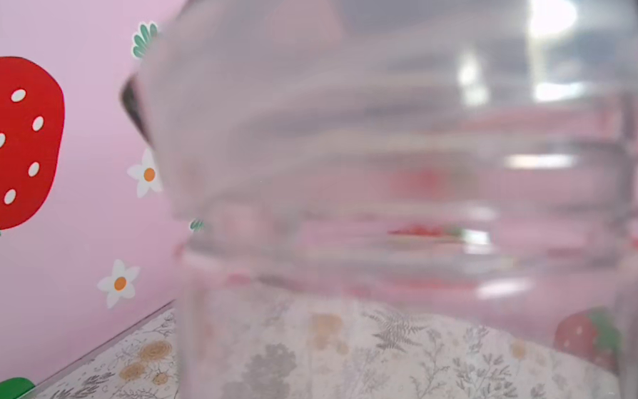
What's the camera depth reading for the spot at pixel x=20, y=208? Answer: Approx. 605 millimetres.
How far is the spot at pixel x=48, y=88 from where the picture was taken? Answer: Approx. 608 millimetres.
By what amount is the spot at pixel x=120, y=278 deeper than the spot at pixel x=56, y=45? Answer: Approx. 111 millimetres.
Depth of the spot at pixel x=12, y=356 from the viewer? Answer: Approx. 621 millimetres.
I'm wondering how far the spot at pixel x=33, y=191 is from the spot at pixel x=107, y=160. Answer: Approx. 90 millimetres.
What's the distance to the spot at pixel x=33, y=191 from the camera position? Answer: Approx. 614 millimetres.
